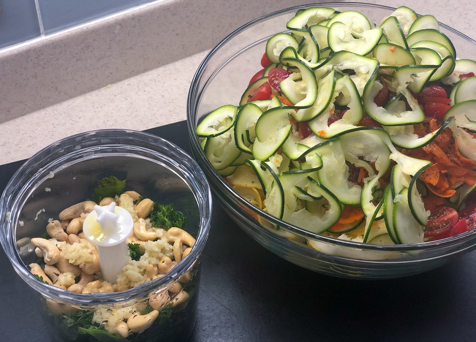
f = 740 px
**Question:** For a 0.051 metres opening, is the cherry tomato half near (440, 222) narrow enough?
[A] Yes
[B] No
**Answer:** A

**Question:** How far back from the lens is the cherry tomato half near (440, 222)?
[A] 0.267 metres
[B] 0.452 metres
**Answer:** B

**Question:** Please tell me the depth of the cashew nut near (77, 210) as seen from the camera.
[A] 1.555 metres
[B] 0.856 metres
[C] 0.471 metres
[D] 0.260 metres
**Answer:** C

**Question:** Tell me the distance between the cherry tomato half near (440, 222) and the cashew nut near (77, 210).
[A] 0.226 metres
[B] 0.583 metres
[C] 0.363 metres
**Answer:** A

